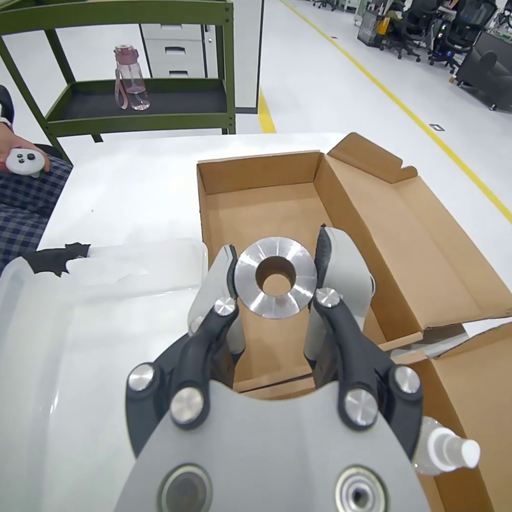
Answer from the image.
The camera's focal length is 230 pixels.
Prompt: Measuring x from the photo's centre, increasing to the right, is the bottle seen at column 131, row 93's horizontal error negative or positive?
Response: negative

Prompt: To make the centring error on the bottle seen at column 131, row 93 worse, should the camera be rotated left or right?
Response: right

